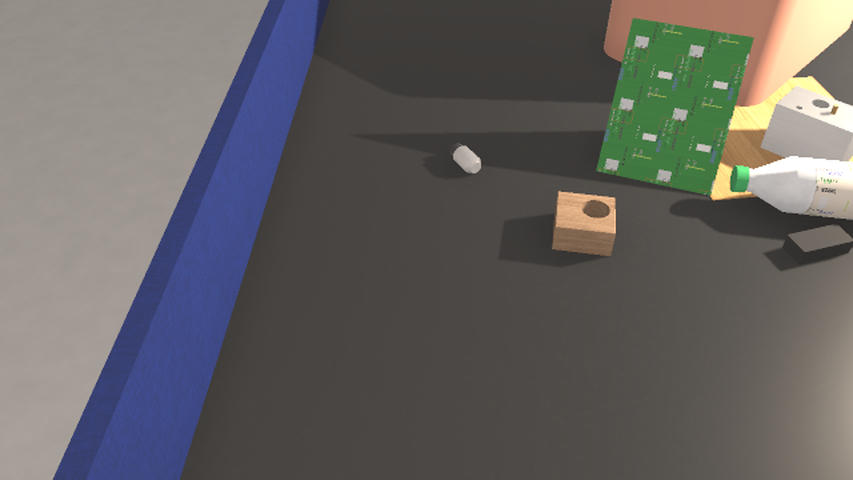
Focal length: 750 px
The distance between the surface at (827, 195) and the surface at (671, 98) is 0.201 m.
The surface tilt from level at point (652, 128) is 58°.
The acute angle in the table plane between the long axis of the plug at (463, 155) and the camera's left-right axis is 59°.
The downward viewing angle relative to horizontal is 42°.
